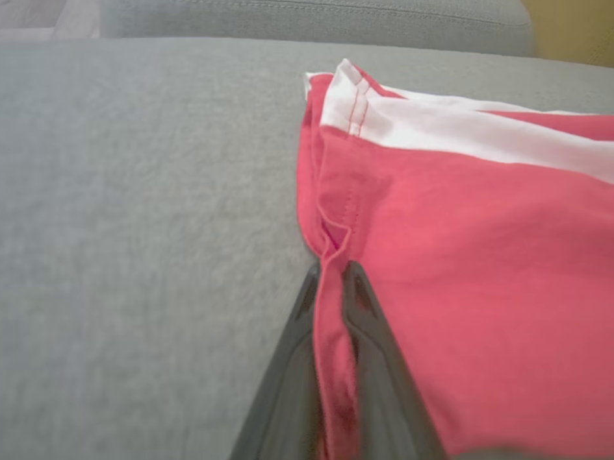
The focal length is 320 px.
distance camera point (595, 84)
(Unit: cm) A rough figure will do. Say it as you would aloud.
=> Twenty-four centimetres
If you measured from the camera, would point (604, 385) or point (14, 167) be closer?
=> Point (604, 385)
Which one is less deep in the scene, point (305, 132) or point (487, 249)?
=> Point (487, 249)
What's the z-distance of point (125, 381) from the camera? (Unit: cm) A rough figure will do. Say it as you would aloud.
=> Eight centimetres
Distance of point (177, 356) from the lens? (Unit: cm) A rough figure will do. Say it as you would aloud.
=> Nine centimetres
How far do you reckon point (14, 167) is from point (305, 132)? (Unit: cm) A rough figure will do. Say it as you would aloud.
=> Eleven centimetres
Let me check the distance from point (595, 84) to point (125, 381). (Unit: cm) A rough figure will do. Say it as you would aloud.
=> Thirty-six centimetres
